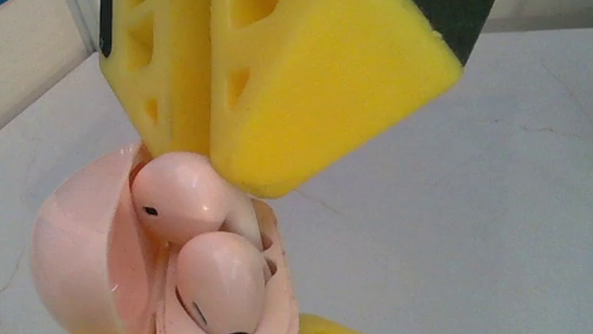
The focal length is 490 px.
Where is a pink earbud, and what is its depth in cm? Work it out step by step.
Position in the image: (222, 271)
Edge pixels: (177, 286), (265, 286)
Size in the image = 265 - 177 = 88 px
True size ≈ 1.2 cm
Distance = focal length * true size / size in the image = 490 * 1.2 / 88 = 6.7 cm
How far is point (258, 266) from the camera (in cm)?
6.8
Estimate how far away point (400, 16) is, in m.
0.07
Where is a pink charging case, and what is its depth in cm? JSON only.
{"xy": [103, 273], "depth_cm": 6.3}
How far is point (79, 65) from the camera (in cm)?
78.7
